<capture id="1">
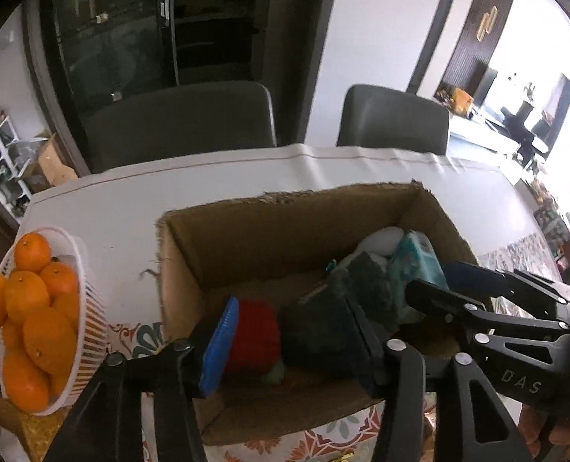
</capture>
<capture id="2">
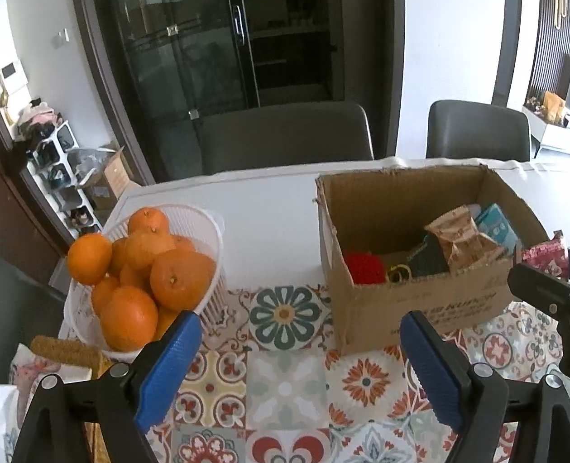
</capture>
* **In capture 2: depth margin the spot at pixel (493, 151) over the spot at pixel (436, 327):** 30.0 cm.
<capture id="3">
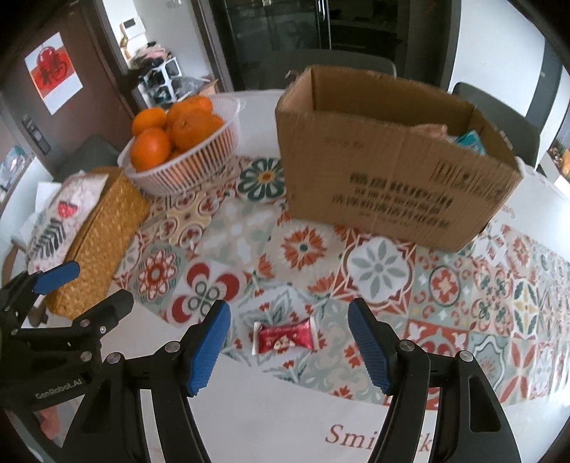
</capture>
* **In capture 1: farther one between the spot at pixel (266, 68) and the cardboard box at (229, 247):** The spot at pixel (266, 68).
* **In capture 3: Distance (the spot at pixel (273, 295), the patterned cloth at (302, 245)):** 6.9 cm.
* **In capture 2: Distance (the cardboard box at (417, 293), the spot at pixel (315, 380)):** 16.5 cm.
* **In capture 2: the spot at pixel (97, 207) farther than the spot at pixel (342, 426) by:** 123.4 cm.
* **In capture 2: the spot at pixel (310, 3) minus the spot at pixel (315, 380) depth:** 205.1 cm.
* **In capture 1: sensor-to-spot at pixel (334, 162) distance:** 43.6 cm.
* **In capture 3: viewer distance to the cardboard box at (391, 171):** 16.5 cm.
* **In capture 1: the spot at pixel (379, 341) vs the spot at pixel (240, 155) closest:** The spot at pixel (379, 341).
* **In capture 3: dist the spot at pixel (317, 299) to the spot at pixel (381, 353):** 16.2 cm.
